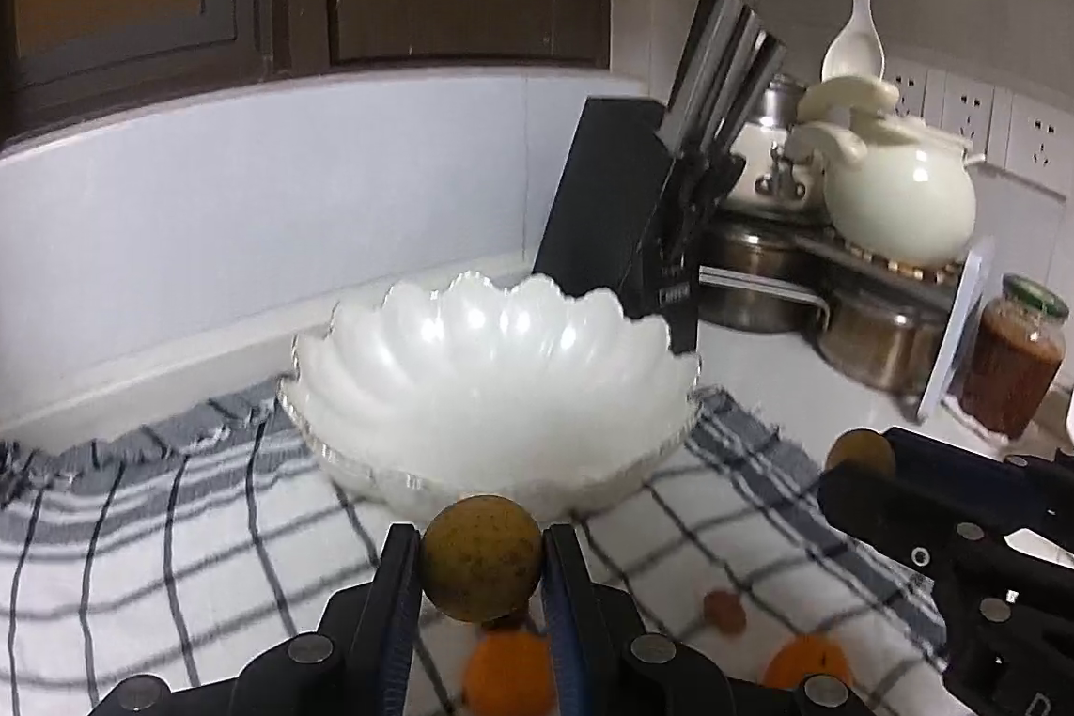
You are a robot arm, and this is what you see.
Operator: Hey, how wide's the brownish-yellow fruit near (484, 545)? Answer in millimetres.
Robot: 24 mm, roughly.
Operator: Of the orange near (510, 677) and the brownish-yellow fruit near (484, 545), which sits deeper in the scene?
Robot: The orange lies farther out.
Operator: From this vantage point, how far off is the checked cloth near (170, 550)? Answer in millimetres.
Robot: 324 mm or so.
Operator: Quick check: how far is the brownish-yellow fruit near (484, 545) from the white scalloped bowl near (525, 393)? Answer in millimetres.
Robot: Looks like 356 mm.
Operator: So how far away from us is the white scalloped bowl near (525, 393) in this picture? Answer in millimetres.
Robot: About 463 mm from the camera.
